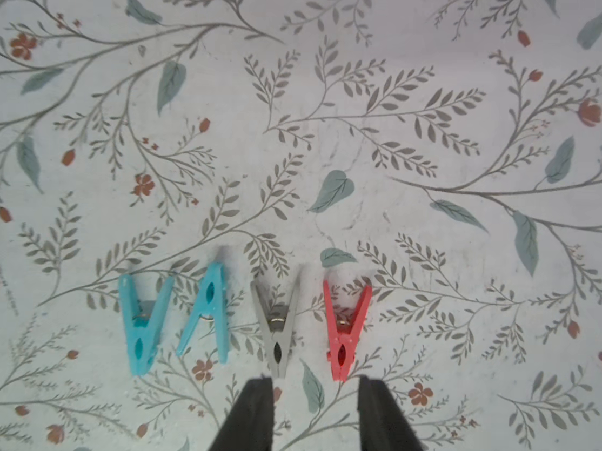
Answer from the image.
Which direction, left or right, is a sideways-moving arm going if it passes over the red clothespin at (341, 338) before the teal clothespin at (208, 304)?
left
A point further along the ray from the teal clothespin at (208, 304) past the red clothespin at (341, 338) lies on which side of the red clothespin at (341, 338), left or right?
right
